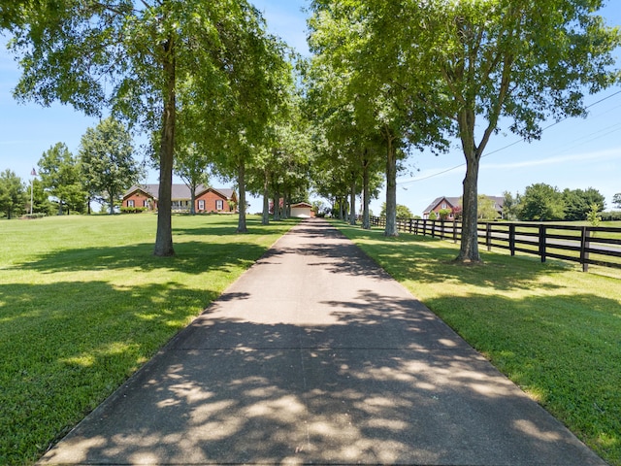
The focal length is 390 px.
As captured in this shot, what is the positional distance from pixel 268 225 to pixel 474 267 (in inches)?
1099

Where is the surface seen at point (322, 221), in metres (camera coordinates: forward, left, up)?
(59.53, -1.85, 1.70)

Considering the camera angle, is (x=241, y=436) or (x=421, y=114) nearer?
(x=241, y=436)

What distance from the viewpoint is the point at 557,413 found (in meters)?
3.41

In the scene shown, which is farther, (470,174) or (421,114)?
(421,114)

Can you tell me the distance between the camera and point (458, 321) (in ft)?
20.0

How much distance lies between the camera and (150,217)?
49031 millimetres

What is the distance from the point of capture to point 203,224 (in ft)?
123

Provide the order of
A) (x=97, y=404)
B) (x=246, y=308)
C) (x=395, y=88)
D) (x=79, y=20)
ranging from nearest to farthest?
1. (x=97, y=404)
2. (x=246, y=308)
3. (x=79, y=20)
4. (x=395, y=88)

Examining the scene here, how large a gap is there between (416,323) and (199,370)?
3.42 m

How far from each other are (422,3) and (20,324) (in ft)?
39.1

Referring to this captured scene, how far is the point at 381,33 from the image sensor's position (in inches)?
464

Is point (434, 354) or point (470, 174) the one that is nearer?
point (434, 354)

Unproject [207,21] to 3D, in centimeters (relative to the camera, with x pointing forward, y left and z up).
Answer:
(901, 238, 487)

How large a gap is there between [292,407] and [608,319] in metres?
5.69

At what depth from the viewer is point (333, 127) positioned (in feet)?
77.1

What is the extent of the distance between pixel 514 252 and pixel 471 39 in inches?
371

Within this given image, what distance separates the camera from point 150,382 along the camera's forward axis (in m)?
3.98

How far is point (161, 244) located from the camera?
1365 centimetres

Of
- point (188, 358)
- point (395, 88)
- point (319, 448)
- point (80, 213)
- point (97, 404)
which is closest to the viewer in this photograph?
point (319, 448)

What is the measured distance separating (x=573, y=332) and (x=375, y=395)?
363 centimetres

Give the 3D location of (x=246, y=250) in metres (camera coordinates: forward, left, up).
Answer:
(16.02, 2.61, -0.74)

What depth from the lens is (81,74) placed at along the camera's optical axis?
1216 centimetres
